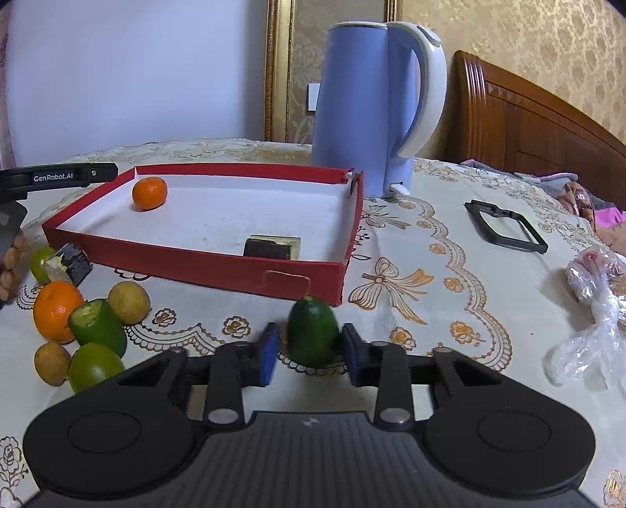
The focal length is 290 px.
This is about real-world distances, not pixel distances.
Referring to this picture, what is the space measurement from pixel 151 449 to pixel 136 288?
0.503 feet

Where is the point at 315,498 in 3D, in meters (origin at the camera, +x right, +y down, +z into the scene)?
(0.001, 0.038, 0.035)

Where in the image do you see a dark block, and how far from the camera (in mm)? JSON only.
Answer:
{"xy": [272, 248], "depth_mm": 195}

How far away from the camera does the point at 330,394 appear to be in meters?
0.143

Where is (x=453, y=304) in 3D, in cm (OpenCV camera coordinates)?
(11.0, 3.4, 20.4)

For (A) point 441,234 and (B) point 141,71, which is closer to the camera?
(A) point 441,234

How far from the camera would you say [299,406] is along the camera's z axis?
0.136m

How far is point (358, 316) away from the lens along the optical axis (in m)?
0.193

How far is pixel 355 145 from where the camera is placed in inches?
13.41

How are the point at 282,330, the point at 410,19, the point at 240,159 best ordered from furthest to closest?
the point at 410,19
the point at 240,159
the point at 282,330

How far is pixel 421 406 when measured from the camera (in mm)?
124

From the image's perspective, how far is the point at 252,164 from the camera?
347mm

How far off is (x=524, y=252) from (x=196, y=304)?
0.340 metres

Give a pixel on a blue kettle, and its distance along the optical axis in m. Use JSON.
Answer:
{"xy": [375, 105], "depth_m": 0.311}

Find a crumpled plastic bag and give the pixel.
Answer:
[594,306]

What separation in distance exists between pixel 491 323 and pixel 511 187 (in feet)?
1.551

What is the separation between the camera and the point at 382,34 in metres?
0.263

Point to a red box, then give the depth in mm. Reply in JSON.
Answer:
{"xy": [219, 269], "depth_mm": 194}

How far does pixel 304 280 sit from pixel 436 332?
0.096 m

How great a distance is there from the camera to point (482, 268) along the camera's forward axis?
245 mm

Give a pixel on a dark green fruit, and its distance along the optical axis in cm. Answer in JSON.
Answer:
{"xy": [313, 336], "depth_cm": 13.1}

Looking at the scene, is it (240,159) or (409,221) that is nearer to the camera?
(409,221)
